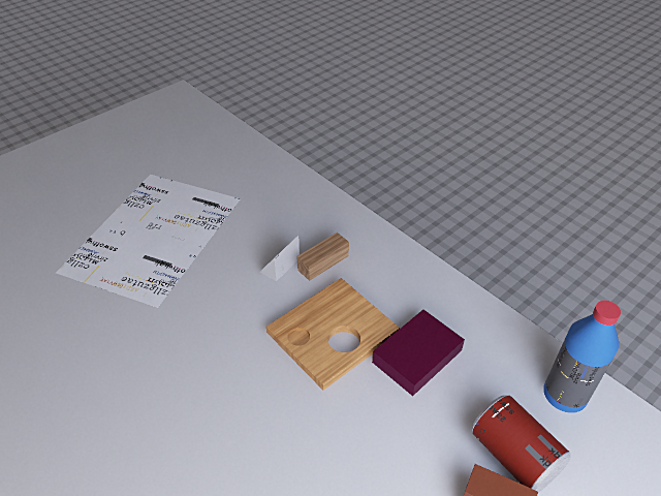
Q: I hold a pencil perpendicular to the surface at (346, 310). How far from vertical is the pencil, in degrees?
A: 0
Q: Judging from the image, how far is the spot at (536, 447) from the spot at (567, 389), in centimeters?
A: 12.1
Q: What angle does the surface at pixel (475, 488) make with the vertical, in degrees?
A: 90
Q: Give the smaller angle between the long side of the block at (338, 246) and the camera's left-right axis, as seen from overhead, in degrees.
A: 41
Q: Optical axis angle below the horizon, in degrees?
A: 45
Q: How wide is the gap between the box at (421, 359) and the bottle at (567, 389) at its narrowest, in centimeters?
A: 12.9
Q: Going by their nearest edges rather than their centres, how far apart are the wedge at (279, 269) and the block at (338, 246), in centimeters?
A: 1.5
